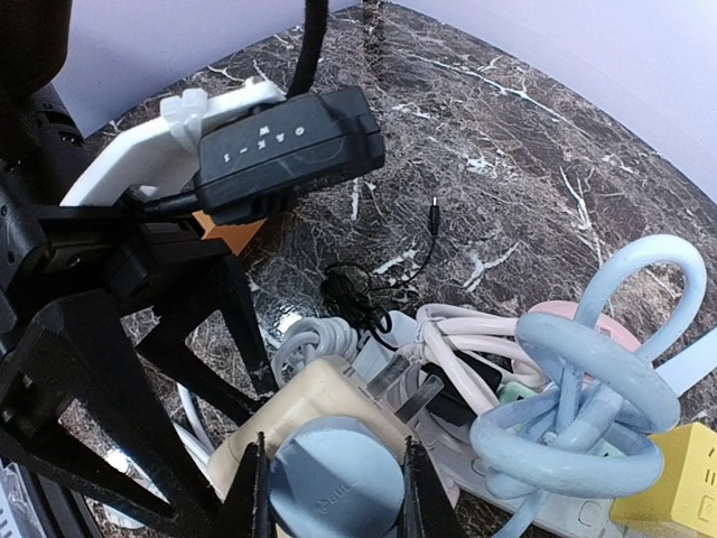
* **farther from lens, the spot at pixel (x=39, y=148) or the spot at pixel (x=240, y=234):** The spot at pixel (x=240, y=234)
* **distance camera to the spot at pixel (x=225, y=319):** 6.1 inches
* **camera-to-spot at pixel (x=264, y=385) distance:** 6.1 inches
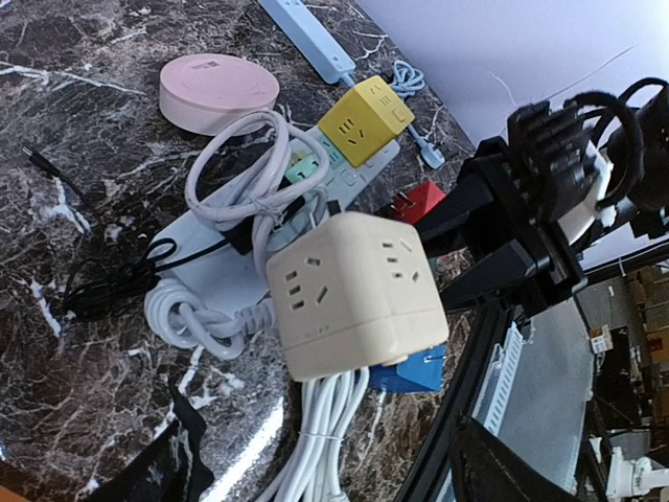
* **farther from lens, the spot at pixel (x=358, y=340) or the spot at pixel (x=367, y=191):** The spot at pixel (x=367, y=191)
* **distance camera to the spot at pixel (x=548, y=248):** 6.4 inches
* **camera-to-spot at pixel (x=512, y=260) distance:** 6.3 inches
